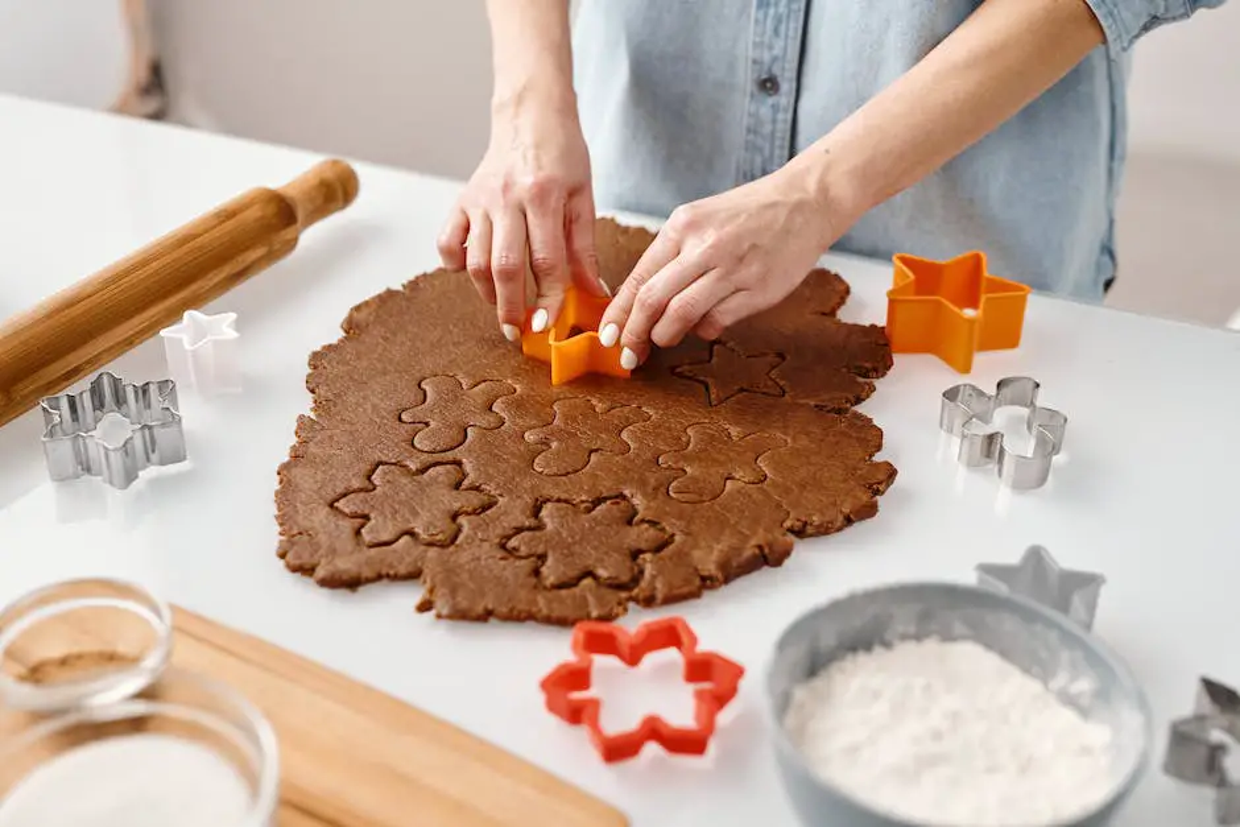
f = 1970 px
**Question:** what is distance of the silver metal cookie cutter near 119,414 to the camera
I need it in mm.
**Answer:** Approx. 1142 millimeters

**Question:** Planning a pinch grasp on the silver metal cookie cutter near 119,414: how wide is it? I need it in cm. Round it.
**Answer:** Approx. 8 centimeters

